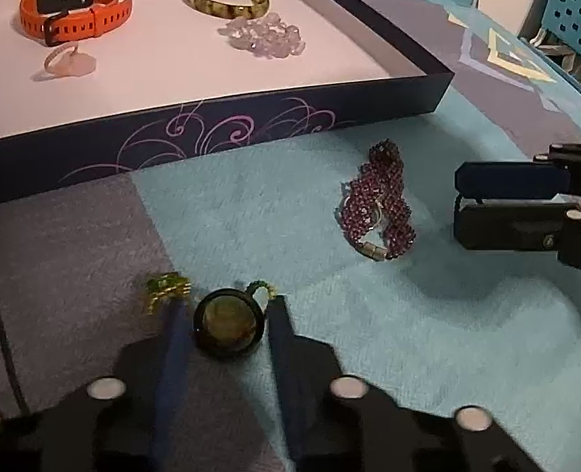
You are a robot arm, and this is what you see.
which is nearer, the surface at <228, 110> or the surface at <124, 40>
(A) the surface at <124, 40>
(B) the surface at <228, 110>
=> B
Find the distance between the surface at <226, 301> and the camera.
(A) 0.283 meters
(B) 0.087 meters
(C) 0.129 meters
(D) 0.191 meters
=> C
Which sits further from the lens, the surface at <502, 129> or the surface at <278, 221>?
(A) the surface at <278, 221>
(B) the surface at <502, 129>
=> B
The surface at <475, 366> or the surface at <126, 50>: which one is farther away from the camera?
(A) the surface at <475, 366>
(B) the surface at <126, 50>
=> B
